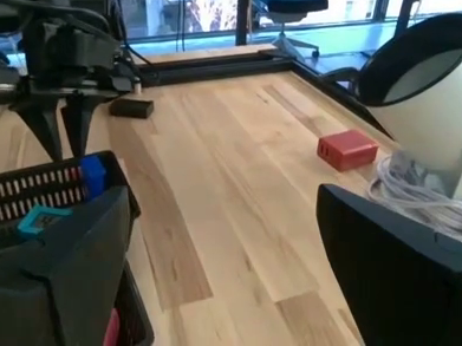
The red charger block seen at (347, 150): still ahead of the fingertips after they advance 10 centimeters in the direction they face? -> Yes
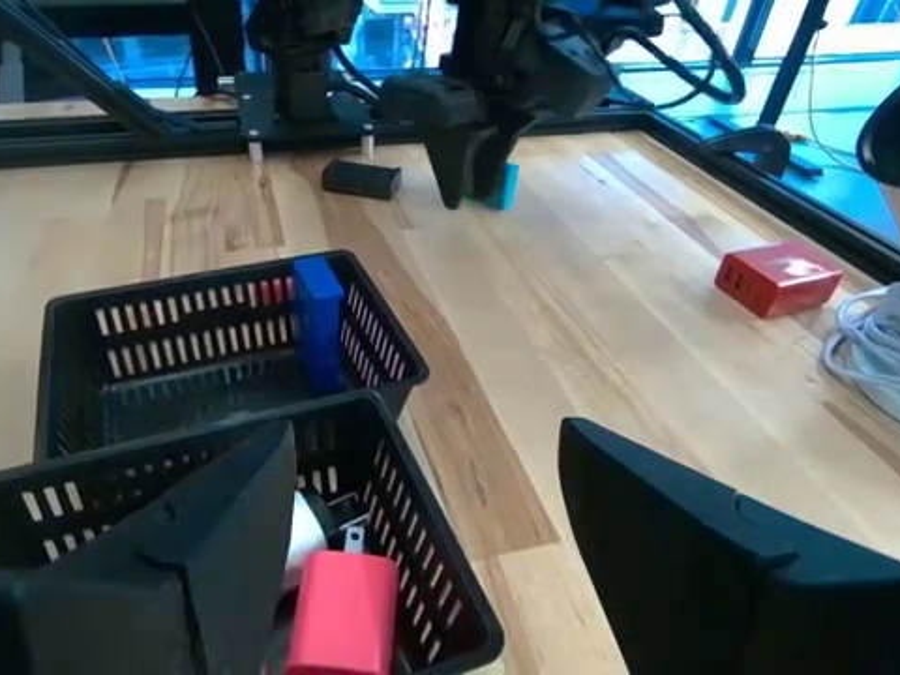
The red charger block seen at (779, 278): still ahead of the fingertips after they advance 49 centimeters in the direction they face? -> No
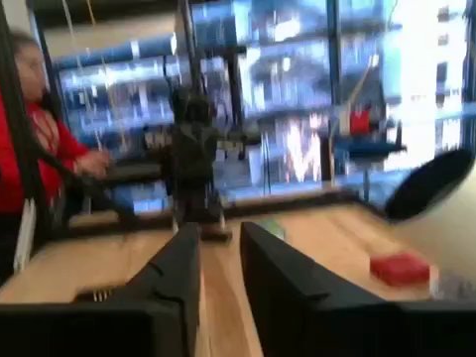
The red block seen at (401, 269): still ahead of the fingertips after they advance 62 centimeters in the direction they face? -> No
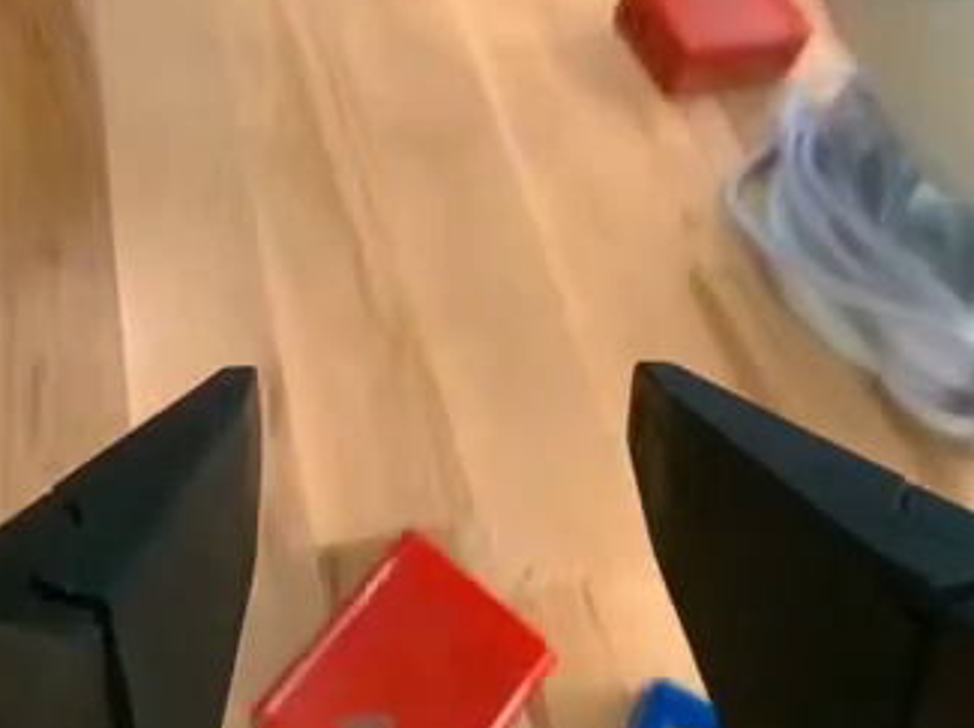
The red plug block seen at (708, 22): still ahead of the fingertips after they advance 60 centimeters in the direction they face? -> No
